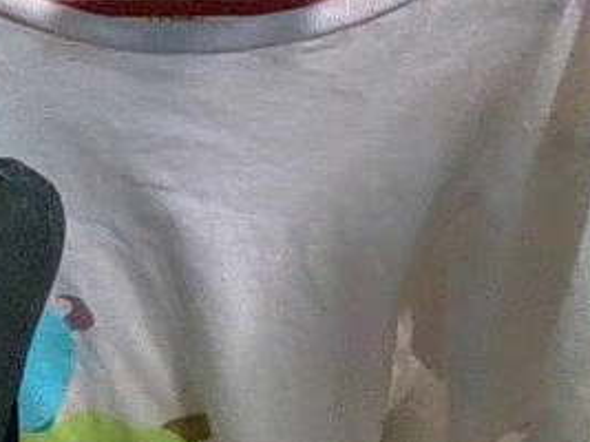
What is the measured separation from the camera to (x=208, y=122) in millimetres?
350

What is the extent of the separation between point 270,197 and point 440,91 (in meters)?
0.083

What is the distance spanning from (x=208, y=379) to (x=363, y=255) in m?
0.096

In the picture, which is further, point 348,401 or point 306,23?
point 348,401

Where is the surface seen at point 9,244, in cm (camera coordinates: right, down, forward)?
(-2.8, 0.2, 8.9)

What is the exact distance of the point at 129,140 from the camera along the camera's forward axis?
0.350 metres

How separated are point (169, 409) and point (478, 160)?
0.198 m

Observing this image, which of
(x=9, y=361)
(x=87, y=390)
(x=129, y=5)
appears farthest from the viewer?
(x=87, y=390)

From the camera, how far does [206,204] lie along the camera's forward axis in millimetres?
374

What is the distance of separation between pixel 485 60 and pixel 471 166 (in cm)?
5.3

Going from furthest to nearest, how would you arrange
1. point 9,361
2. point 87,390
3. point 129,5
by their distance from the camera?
point 87,390
point 129,5
point 9,361

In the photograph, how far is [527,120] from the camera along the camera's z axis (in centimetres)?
35.1

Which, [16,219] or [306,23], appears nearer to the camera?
[16,219]

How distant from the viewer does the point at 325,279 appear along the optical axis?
0.415 metres

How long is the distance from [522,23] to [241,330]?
0.185 metres

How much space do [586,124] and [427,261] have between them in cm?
11.1

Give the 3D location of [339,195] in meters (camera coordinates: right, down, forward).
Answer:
(0.018, -0.011, 0.384)

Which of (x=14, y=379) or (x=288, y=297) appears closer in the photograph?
(x=14, y=379)

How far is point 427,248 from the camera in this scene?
1.379 ft

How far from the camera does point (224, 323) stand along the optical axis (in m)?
0.411

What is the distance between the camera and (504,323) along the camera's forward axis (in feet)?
1.379

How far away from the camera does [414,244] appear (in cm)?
41.1

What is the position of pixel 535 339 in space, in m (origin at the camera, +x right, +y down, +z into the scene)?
(0.108, 0.053, 0.418)
